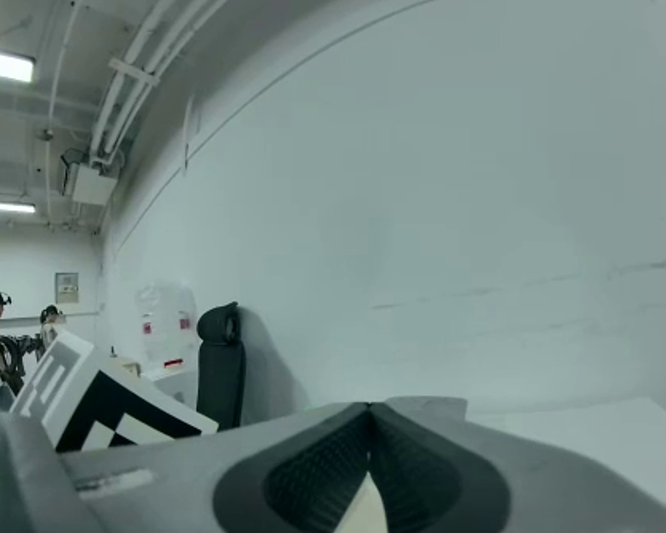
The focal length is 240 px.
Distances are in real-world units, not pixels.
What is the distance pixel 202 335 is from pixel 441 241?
3.495ft

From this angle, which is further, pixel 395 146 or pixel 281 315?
pixel 281 315

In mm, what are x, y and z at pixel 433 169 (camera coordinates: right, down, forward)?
(268, -270, 601)

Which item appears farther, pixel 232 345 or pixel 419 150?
pixel 232 345

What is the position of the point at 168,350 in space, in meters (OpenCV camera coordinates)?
(-0.905, 0.437, 1.169)

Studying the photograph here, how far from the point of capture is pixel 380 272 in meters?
0.674

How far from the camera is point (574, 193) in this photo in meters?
0.391

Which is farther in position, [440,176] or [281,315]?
[281,315]

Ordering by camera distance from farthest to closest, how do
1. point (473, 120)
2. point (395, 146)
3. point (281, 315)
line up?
1. point (281, 315)
2. point (395, 146)
3. point (473, 120)

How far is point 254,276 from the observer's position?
988mm

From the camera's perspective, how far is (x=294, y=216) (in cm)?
87.6

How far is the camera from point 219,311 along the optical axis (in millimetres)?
968

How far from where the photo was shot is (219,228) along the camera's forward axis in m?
1.172

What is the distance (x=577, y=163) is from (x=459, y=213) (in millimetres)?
334

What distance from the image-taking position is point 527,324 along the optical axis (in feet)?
1.448

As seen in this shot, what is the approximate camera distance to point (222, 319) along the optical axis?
89.8 centimetres

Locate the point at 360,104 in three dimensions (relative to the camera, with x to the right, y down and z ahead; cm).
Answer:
(7.9, -56.4, 75.3)

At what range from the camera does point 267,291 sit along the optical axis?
3.077 feet

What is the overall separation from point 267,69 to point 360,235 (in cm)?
113.5

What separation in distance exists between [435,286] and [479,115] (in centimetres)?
49.6

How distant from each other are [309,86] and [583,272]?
1153 mm

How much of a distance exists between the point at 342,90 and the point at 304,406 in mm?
1185

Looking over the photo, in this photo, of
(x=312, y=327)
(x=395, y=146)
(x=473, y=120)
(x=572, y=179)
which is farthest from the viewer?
(x=312, y=327)
